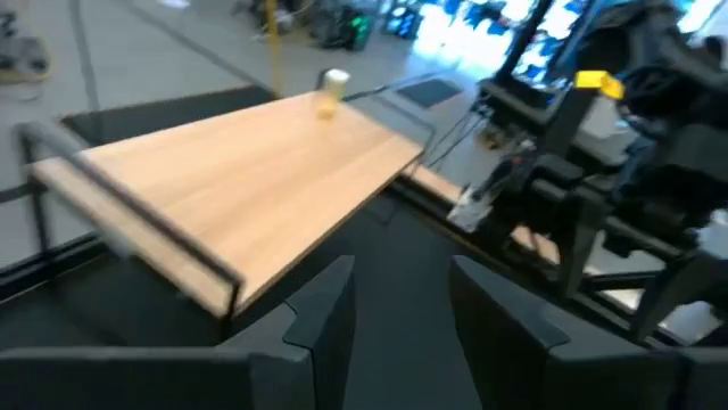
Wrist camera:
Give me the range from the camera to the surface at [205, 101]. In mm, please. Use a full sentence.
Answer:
Looking through the camera, the surface at [205, 101] is about 2500 millimetres away.
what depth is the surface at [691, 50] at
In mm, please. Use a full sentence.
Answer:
In this image, the depth of the surface at [691, 50] is roughly 350 millimetres.
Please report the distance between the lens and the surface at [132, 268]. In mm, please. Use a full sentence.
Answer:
The distance between the lens and the surface at [132, 268] is 404 millimetres.
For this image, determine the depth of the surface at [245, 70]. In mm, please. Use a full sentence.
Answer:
The camera depth at the surface at [245, 70] is 3160 millimetres.
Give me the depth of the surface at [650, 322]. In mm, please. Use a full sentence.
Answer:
From where the picture was taken, the surface at [650, 322] is about 245 millimetres away.
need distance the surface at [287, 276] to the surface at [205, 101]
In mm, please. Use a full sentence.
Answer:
A straight line from the surface at [287, 276] to the surface at [205, 101] would be 2404 millimetres long.
